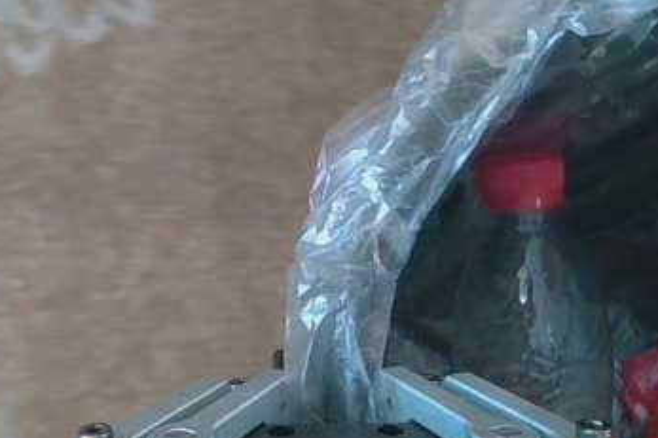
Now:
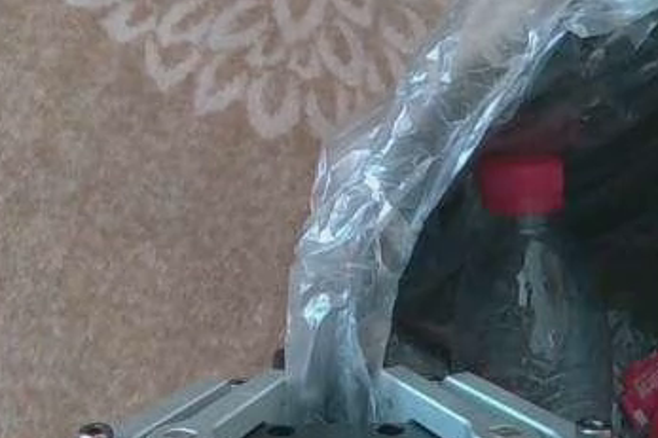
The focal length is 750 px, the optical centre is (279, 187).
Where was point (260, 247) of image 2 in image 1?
out of view
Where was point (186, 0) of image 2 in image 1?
out of view
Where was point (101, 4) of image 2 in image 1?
out of view
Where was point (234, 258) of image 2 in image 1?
out of view
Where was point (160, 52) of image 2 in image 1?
out of view
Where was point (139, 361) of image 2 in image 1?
out of view
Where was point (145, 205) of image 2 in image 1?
out of view
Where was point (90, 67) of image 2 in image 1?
out of view
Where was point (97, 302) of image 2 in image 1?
out of view
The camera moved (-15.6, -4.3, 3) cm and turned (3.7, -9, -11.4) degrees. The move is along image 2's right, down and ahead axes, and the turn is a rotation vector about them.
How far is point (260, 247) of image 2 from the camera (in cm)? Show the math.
Same point in image 1: out of view, so can't triangulate
Estimated depth ≈ 50.9 cm
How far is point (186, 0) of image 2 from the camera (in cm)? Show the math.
Same point in image 1: out of view, so can't triangulate
Estimated depth ≈ 58.9 cm
